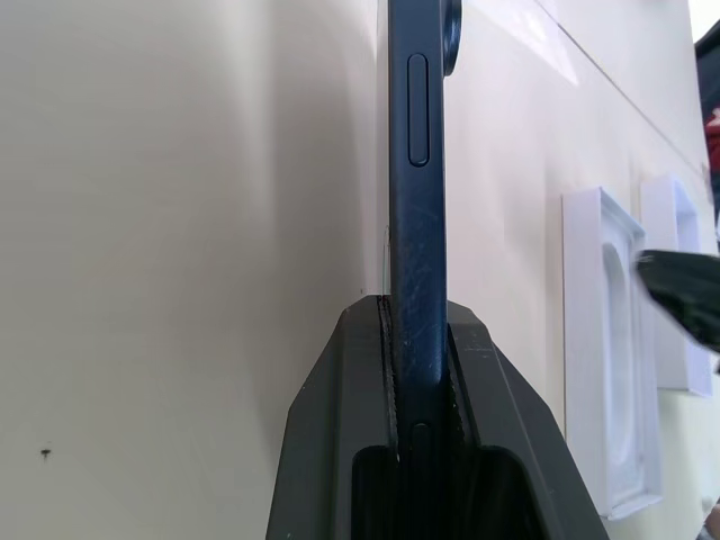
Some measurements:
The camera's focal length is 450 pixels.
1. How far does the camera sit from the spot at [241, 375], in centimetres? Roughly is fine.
Around 10 centimeters
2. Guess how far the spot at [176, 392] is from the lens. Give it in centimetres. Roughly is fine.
Around 9 centimeters
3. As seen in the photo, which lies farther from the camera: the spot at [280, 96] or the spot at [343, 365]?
The spot at [280, 96]
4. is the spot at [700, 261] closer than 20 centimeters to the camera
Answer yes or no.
Yes
